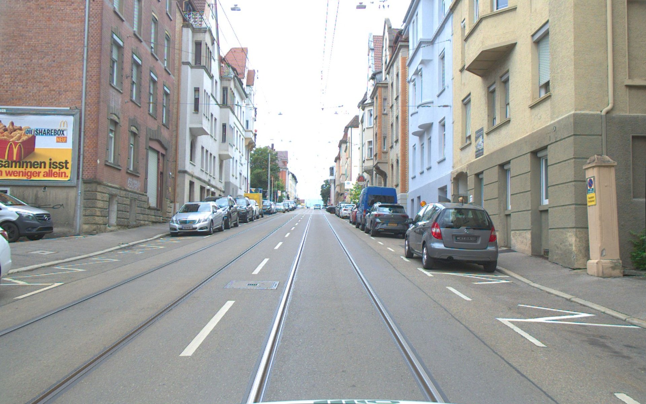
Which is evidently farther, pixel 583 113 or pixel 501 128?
pixel 501 128

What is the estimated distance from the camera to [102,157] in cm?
2229

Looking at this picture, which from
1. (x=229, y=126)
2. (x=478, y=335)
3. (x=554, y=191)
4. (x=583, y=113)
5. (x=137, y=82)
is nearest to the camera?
(x=478, y=335)

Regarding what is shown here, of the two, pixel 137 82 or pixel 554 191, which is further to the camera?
pixel 137 82

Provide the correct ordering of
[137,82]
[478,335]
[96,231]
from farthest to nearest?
1. [137,82]
2. [96,231]
3. [478,335]

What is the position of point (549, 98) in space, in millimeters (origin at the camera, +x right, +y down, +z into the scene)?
(5905, -2558, 14526)

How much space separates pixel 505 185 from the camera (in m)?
18.2

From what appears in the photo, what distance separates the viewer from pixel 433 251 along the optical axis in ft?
42.7

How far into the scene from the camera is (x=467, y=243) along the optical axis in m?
12.9

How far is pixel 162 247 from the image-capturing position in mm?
18059

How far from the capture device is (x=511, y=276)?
40.8 feet

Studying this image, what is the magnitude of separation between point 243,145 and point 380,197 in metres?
39.3

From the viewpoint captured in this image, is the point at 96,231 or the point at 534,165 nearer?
the point at 534,165

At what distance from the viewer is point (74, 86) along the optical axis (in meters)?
22.0

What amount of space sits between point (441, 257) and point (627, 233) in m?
4.38

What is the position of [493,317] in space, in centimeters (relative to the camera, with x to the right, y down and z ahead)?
(229, 157, 755)

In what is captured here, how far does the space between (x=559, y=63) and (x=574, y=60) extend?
81cm

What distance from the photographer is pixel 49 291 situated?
8.93 meters

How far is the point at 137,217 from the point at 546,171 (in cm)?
1924

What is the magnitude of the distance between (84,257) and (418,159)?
22060 mm

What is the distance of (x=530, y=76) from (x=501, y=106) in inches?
99.8

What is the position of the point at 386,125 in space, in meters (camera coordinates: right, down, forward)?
(4.99, -6.03, 46.71)

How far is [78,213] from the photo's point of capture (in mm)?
21658
